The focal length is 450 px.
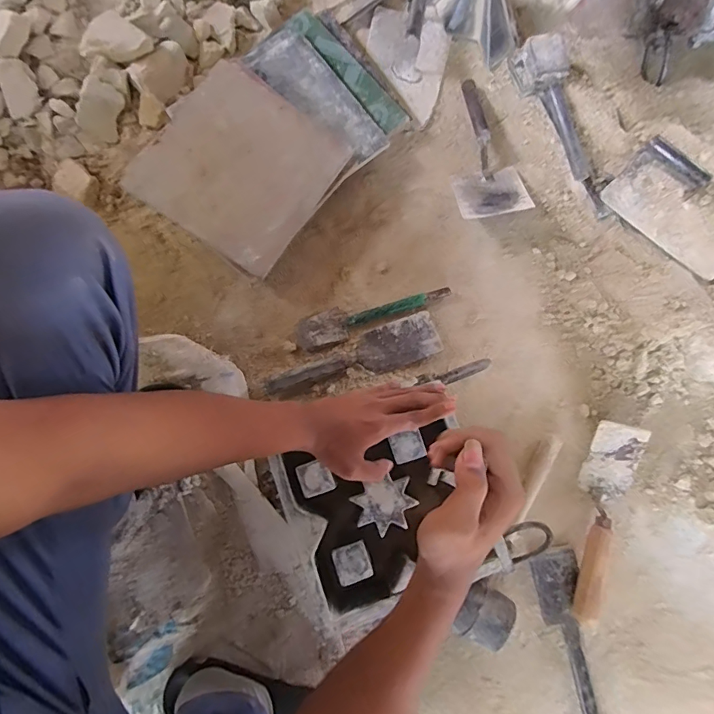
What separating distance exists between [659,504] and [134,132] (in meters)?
1.00

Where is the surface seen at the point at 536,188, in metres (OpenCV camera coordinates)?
(0.301, -0.281, 0.754)

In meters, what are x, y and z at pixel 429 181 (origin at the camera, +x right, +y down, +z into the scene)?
(0.123, -0.297, 0.765)

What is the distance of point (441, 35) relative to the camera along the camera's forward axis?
0.81m

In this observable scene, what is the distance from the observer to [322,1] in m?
0.82

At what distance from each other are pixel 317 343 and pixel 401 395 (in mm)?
217

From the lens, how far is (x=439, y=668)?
61.4 centimetres

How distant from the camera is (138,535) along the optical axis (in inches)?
25.51

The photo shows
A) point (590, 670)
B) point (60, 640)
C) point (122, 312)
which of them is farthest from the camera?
point (590, 670)

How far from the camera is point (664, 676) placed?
608 millimetres

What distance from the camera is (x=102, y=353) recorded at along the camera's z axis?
13.11 inches

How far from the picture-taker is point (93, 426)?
28.2cm

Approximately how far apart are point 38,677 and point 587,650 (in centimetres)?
64.2

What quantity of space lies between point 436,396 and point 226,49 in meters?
0.70

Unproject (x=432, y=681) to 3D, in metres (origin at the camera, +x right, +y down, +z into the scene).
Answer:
(0.103, 0.438, 0.611)

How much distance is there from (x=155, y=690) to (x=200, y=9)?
3.443 ft

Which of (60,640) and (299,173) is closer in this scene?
(60,640)

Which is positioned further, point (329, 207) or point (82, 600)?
point (329, 207)

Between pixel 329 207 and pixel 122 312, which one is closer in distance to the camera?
pixel 122 312

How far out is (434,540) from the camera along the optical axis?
0.32 metres

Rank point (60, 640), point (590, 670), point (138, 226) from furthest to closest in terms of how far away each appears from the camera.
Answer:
point (138, 226) → point (590, 670) → point (60, 640)

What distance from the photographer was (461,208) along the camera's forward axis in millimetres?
703

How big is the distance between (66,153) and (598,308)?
34.76 inches
